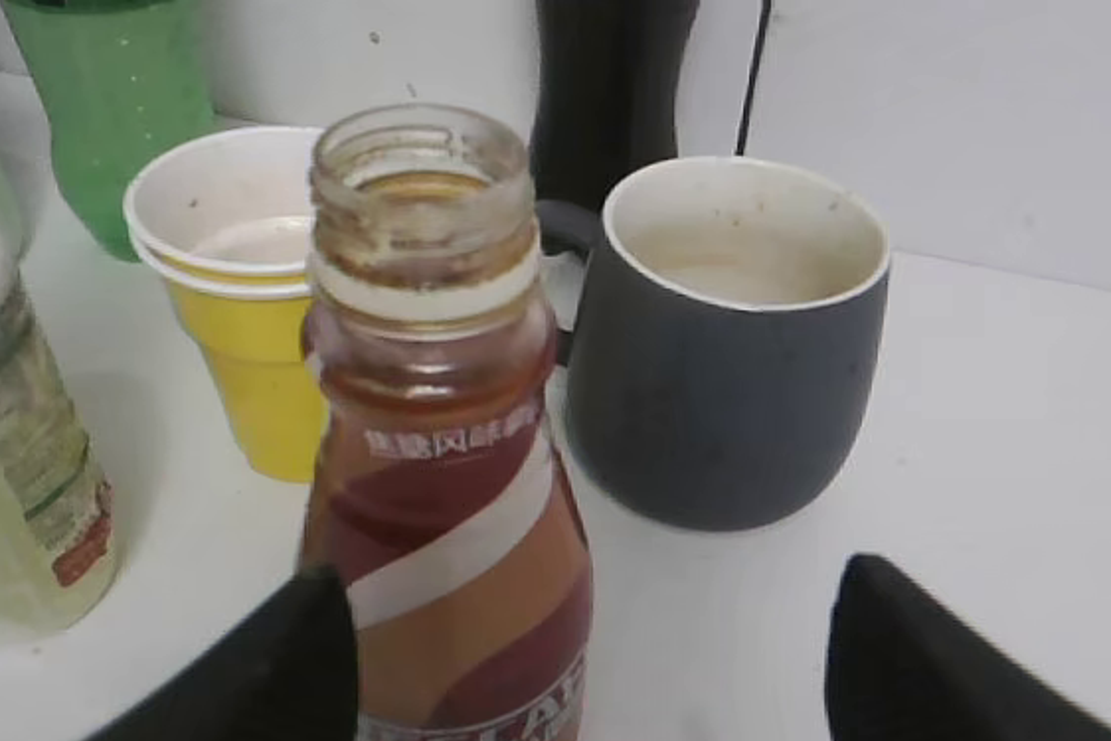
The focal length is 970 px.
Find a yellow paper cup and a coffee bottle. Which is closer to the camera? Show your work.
Yellow paper cup: pixel (220, 206), depth ~ 27.5 cm
Coffee bottle: pixel (443, 518), depth ~ 14.5 cm
Depths: 14.5 < 27.5
Closer to the camera: coffee bottle
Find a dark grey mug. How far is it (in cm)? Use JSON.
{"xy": [734, 305], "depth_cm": 23.0}
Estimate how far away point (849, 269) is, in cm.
26.9
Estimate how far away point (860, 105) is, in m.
0.37
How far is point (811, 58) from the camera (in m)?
0.37
